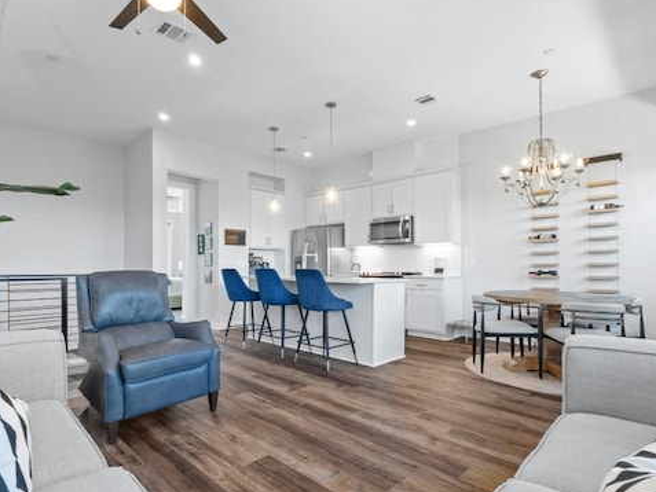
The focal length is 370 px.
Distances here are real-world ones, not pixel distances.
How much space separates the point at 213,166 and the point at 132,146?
1.30m

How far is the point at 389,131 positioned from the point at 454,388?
3.82 meters

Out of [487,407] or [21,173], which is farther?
[21,173]

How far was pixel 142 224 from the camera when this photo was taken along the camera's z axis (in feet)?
17.6

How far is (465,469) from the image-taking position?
1.95 metres

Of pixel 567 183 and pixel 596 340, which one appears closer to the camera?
pixel 596 340

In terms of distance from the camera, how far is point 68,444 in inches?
45.0

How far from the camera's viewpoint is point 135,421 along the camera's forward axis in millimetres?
2391

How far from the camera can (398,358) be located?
4.16m

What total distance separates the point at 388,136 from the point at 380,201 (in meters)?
1.03

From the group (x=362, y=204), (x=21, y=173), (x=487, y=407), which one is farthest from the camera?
(x=362, y=204)

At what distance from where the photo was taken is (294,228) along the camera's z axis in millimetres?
7348

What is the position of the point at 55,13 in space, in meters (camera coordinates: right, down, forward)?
(-2.13, -1.81, 2.80)

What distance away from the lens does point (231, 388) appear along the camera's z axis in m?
3.06

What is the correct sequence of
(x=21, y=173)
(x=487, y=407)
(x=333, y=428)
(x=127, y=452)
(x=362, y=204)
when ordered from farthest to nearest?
1. (x=362, y=204)
2. (x=21, y=173)
3. (x=487, y=407)
4. (x=333, y=428)
5. (x=127, y=452)

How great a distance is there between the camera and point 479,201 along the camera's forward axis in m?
5.70

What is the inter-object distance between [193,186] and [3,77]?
2.99m

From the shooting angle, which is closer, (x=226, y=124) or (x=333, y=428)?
(x=333, y=428)

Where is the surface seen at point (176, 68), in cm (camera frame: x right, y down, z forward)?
(-152, -177, 367)

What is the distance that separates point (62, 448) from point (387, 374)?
289cm

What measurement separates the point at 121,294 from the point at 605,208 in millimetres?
5316

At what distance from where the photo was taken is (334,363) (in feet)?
12.9

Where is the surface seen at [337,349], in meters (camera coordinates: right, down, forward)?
(0.09, 1.18, 4.18)
